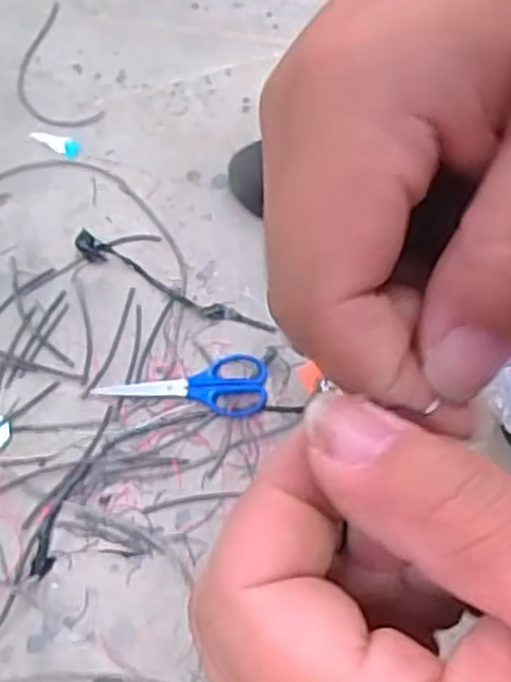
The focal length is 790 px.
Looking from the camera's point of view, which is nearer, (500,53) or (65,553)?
(500,53)

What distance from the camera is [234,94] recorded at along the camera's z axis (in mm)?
843

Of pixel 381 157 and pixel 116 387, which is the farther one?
pixel 116 387

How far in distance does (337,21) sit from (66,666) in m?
0.683

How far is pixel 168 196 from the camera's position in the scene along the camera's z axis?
0.833m

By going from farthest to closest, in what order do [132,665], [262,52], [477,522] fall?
[262,52], [132,665], [477,522]

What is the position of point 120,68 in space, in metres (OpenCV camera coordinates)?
(-0.147, -0.300, 0.883)

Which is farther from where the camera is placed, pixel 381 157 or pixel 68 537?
pixel 68 537

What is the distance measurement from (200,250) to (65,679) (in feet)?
1.355

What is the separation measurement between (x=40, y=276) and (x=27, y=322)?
0.168 ft

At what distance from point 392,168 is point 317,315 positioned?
0.029m

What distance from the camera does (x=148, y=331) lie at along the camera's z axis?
78.8 centimetres

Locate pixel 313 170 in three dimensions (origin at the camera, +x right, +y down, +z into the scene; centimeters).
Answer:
(1.0, -3.0, 13.9)

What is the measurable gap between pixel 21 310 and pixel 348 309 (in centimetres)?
70.5

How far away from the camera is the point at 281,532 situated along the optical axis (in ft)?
0.435

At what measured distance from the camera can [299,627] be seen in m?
0.121

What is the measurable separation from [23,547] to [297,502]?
2.146 feet

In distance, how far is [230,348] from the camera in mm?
774

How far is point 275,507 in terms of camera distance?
135 mm

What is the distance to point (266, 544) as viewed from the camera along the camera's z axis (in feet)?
0.431

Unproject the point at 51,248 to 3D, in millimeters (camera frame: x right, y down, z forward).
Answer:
(-208, -95, 829)

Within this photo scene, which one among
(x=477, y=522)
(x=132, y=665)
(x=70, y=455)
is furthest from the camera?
(x=70, y=455)

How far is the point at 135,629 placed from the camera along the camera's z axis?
0.698 m
